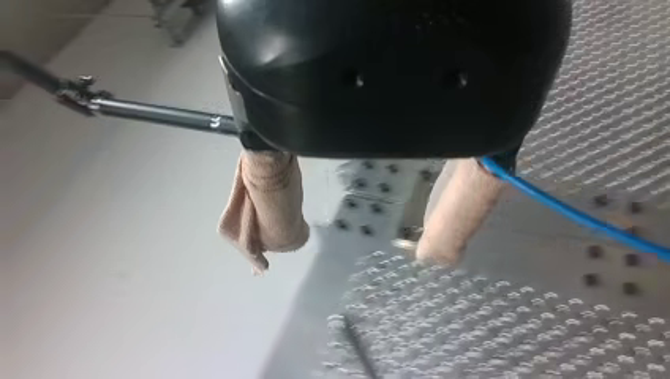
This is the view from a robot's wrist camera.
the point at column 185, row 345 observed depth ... 120 centimeters
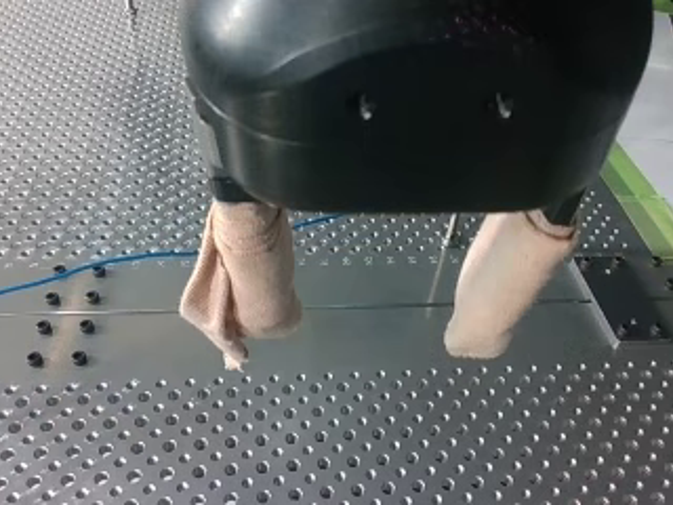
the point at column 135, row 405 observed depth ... 44 centimeters
